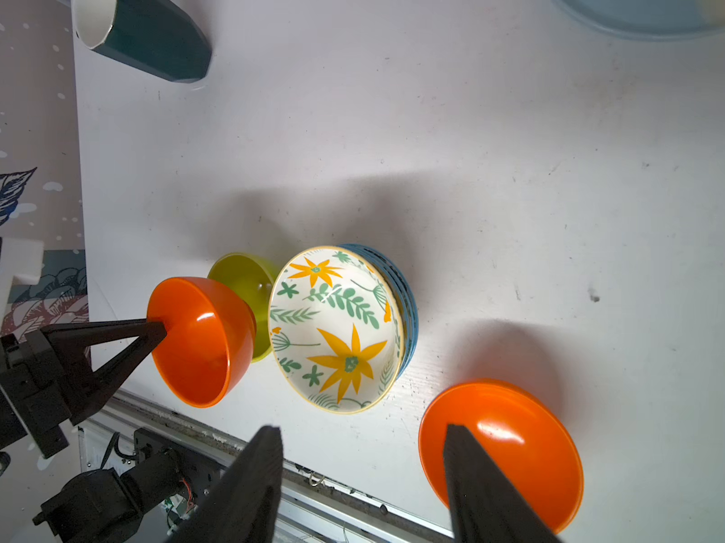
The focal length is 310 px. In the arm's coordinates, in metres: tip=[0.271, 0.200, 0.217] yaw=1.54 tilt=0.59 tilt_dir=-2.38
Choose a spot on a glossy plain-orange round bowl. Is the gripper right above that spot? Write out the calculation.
Glossy plain-orange round bowl: pixel (522, 436)
Where the gripper would land: (459, 316)
Error right in the picture ~ 0.054 m
Error up in the picture ~ -0.084 m
Picture right, in the arm's axes = (cos(yaw), sin(yaw)) = (cos(1.54), sin(1.54)) = (0.031, 1.000)
Picture up, in the arm's axes = (-sin(yaw), cos(yaw)) = (-1.000, 0.031)
Move = error right * picture right + error up * picture up = 0.054 * (0.031, 1.000) + (-0.084) * (-1.000, 0.031) = (0.086, 0.051) m
Goal = tip + move = (0.271, 0.200) + (0.086, 0.051) = (0.357, 0.251) m
Length of the move = sqrt(0.086**2 + 0.051**2) = 0.100 m
Lined up (within 0.02 m)? 0.100 >= 0.02, so no
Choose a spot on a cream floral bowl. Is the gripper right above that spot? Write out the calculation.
Cream floral bowl: pixel (338, 331)
Where the gripper would land: (459, 316)
Error right in the picture ~ -0.102 m
Error up in the picture ~ -0.013 m
Picture right, in the arm's axes = (cos(yaw), sin(yaw)) = (cos(1.54), sin(1.54)) = (0.031, 1.000)
Picture up, in the arm's axes = (-sin(yaw), cos(yaw)) = (-1.000, 0.031)
Move = error right * picture right + error up * picture up = -0.102 * (0.031, 1.000) + (-0.013) * (-1.000, 0.031) = (0.010, -0.102) m
Goal = tip + move = (0.271, 0.200) + (0.010, -0.102) = (0.281, 0.098) m
Length of the move = sqrt(0.010**2 + (-0.102)**2) = 0.102 m
Lined up (within 0.02 m)? 0.102 >= 0.02, so no
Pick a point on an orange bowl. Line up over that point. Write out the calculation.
Orange bowl: pixel (202, 357)
Where the gripper would land: (459, 316)
Error right in the picture ~ -0.227 m
Error up in the picture ~ -0.041 m
Picture right, in the arm's axes = (cos(yaw), sin(yaw)) = (cos(1.54), sin(1.54)) = (0.031, 1.000)
Picture up, in the arm's axes = (-sin(yaw), cos(yaw)) = (-1.000, 0.031)
Move = error right * picture right + error up * picture up = -0.227 * (0.031, 1.000) + (-0.041) * (-1.000, 0.031) = (0.034, -0.228) m
Goal = tip + move = (0.271, 0.200) + (0.034, -0.228) = (0.305, -0.028) m
Length of the move = sqrt(0.034**2 + (-0.228)**2) = 0.231 m
Lined up to begin with (within 0.02 m)? 0.231 >= 0.02, so no
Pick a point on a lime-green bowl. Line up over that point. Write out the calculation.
Lime-green bowl: pixel (244, 272)
Where the gripper would land: (459, 316)
Error right in the picture ~ -0.237 m
Error up in the picture ~ 0.032 m
Picture right, in the arm's axes = (cos(yaw), sin(yaw)) = (cos(1.54), sin(1.54)) = (0.031, 1.000)
Picture up, in the arm's axes = (-sin(yaw), cos(yaw)) = (-1.000, 0.031)
Move = error right * picture right + error up * picture up = -0.237 * (0.031, 1.000) + 0.032 * (-1.000, 0.031) = (-0.039, -0.236) m
Goal = tip + move = (0.271, 0.200) + (-0.039, -0.236) = (0.232, -0.036) m
Length of the move = sqrt((-0.039)**2 + (-0.236)**2) = 0.239 m
Lined up to begin with (within 0.02 m)? 0.239 >= 0.02, so no
